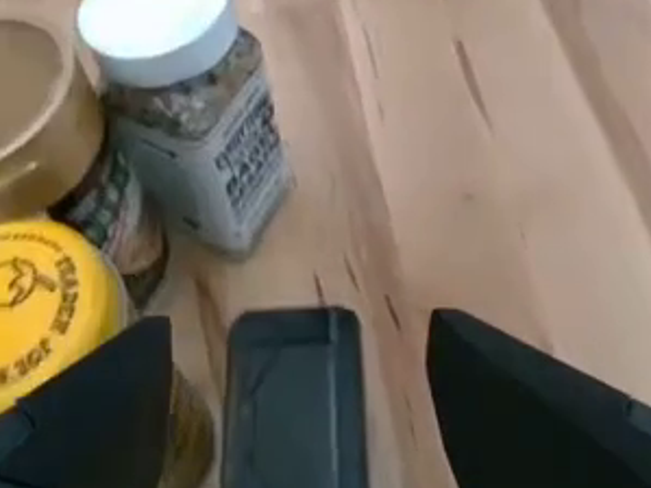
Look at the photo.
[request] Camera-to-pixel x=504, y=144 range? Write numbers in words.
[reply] twenty-nine centimetres
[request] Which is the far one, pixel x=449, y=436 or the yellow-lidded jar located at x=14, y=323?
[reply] the yellow-lidded jar located at x=14, y=323
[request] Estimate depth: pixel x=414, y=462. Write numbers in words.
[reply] twenty-three centimetres
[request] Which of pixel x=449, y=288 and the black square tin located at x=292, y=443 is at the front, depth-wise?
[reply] the black square tin located at x=292, y=443
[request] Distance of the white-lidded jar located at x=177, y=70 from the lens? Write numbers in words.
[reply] nineteen centimetres
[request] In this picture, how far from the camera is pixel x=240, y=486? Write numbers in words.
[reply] fifteen centimetres
